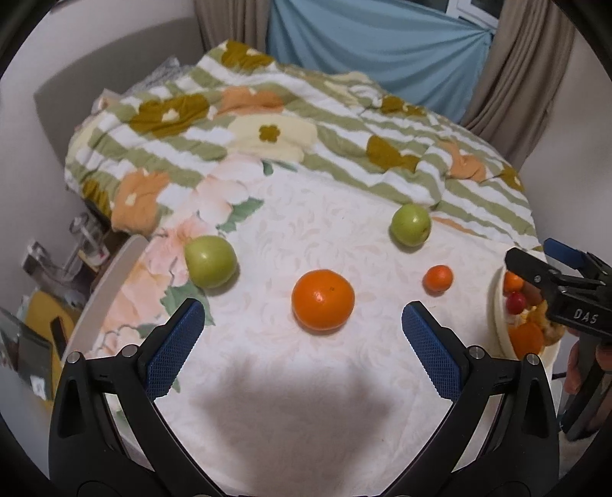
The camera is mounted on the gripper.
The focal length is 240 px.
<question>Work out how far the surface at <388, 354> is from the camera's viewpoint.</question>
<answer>Roughly 21.1 centimeters</answer>
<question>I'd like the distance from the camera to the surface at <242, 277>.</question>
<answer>Roughly 24.9 centimeters</answer>
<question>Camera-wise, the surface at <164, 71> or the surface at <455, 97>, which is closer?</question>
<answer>The surface at <164, 71></answer>
